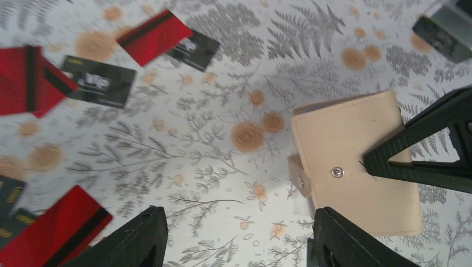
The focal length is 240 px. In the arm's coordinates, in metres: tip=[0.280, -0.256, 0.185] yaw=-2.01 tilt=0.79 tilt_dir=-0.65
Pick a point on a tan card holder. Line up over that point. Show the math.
Tan card holder: at (339, 127)
Going straight down, the gripper lands at: (208, 217)
Offset right in the image ≈ 0.088 m
Offset up in the image ≈ 0.065 m
Image right, in the arm's axes = (cos(yaw), sin(yaw)) = (cos(-2.01), sin(-2.01)) = (-0.425, -0.905)
Image up, in the arm's axes = (-sin(yaw), cos(yaw)) = (0.905, -0.425)
Move = offset right × image right + offset up × image up = 0.088 × (-0.425, -0.905) + 0.065 × (0.905, -0.425) = (0.021, -0.107) m
New position = tip + move = (0.280, -0.256) + (0.021, -0.107) = (0.301, -0.363) m
Length of the move = √(0.021² + (-0.107)²) = 0.109 m
Already lined up (within 0.02 m)? 0.109 ≥ 0.02, so no
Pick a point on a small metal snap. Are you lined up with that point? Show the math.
Small metal snap: at (337, 172)
Going straight down, the gripper lands at: (208, 217)
Offset right in the image ≈ 0.089 m
Offset up in the image ≈ 0.033 m
Image right, in the arm's axes = (cos(yaw), sin(yaw)) = (cos(-2.01), sin(-2.01)) = (-0.425, -0.905)
Image up, in the arm's axes = (-sin(yaw), cos(yaw)) = (0.905, -0.425)
Move = offset right × image right + offset up × image up = 0.089 × (-0.425, -0.905) + 0.033 × (0.905, -0.425) = (-0.008, -0.095) m
New position = tip + move = (0.280, -0.256) + (-0.008, -0.095) = (0.272, -0.351) m
Length of the move = √((-0.008)² + (-0.095)²) = 0.095 m
Lined up (within 0.02 m)? 0.095 ≥ 0.02, so no
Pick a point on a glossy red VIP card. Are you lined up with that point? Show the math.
Glossy red VIP card: at (148, 41)
Going straight down, the gripper lands at: (208, 217)
Offset right in the image ≈ -0.085 m
Offset up in the image ≈ 0.217 m
Image right, in the arm's axes = (cos(yaw), sin(yaw)) = (cos(-2.01), sin(-2.01)) = (-0.425, -0.905)
Image up, in the arm's axes = (-sin(yaw), cos(yaw)) = (0.905, -0.425)
Move = offset right × image right + offset up × image up = -0.085 × (-0.425, -0.905) + 0.217 × (0.905, -0.425) = (0.233, -0.015) m
New position = tip + move = (0.280, -0.256) + (0.233, -0.015) = (0.513, -0.271) m
Length of the move = √(0.233² + (-0.015)²) = 0.233 m
Lined up (within 0.02 m)? 0.233 ≥ 0.02, so no
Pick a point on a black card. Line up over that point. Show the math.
Black card: at (103, 80)
Going straight down, the gripper lands at: (208, 217)
Offset right in the image ≈ -0.130 m
Offset up in the image ≈ 0.155 m
Image right, in the arm's axes = (cos(yaw), sin(yaw)) = (cos(-2.01), sin(-2.01)) = (-0.425, -0.905)
Image up, in the arm's axes = (-sin(yaw), cos(yaw)) = (0.905, -0.425)
Move = offset right × image right + offset up × image up = -0.130 × (-0.425, -0.905) + 0.155 × (0.905, -0.425) = (0.196, 0.052) m
New position = tip + move = (0.280, -0.256) + (0.196, 0.052) = (0.476, -0.204) m
Length of the move = √(0.196² + 0.052²) = 0.203 m
Already lined up (within 0.02 m)? 0.203 ≥ 0.02, so no
